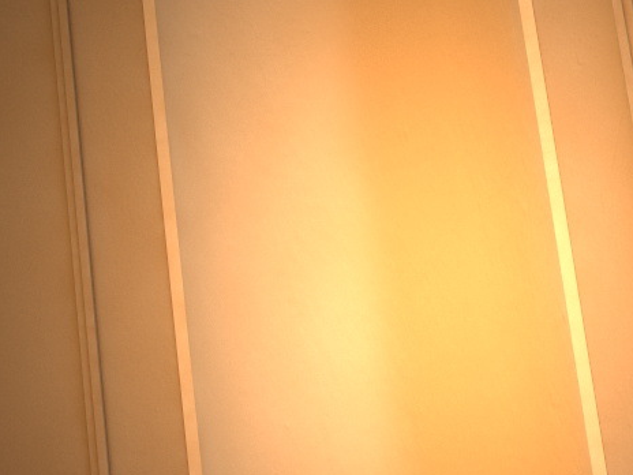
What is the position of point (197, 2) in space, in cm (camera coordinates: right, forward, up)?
(-31, 329, 62)

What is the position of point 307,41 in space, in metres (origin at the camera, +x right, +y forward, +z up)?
(-0.02, 3.43, 0.54)

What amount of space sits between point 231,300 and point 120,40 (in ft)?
2.30

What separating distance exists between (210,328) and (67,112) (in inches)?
24.8

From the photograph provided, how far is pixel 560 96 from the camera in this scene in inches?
106

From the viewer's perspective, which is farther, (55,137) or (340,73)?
(340,73)

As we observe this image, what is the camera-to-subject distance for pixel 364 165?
335 cm

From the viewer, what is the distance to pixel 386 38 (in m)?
3.40

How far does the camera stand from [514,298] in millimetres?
3055

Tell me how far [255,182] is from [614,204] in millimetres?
1053

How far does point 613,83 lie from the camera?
2.63 metres

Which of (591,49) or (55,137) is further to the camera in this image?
(55,137)

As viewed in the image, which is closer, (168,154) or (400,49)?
(168,154)

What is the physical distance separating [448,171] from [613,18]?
29.0 inches

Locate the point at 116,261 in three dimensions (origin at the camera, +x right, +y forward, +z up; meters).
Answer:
(-0.47, 2.99, -0.06)

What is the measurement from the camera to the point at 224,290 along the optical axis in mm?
3104

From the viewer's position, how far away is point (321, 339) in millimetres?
3223

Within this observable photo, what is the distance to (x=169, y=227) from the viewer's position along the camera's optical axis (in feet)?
9.78

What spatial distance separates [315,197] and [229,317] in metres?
0.44

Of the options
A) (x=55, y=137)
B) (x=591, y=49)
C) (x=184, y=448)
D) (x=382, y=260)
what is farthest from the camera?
(x=382, y=260)

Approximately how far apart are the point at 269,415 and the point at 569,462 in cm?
77

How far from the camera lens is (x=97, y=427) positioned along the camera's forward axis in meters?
2.89

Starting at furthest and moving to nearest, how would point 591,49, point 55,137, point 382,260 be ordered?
point 382,260
point 55,137
point 591,49
